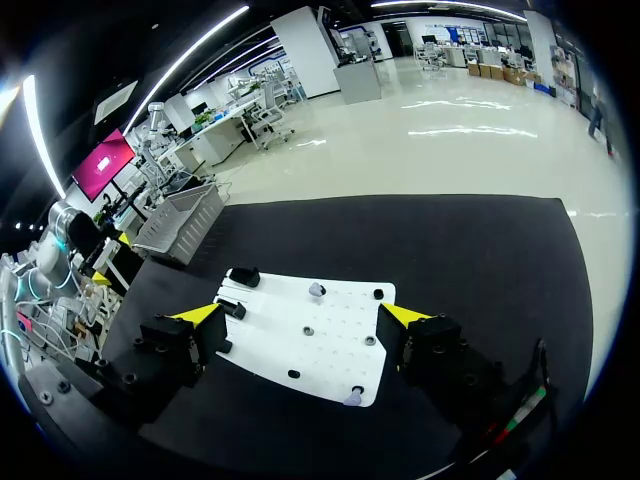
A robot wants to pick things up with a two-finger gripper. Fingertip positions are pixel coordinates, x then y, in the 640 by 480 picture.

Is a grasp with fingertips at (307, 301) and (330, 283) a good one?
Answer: Yes

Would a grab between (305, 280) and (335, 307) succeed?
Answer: Yes

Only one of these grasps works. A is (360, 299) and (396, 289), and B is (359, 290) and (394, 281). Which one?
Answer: A

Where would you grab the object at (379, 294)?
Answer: [[357, 294], [400, 294]]

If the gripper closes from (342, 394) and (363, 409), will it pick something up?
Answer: Yes

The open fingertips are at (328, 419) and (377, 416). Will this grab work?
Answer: No

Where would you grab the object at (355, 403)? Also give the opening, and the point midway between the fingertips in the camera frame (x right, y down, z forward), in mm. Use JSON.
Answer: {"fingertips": [[329, 400], [377, 398]], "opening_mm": 54, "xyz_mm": [49, 182, 174]}

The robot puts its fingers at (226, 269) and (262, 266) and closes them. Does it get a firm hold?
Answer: No

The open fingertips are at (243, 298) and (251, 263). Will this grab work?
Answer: Yes

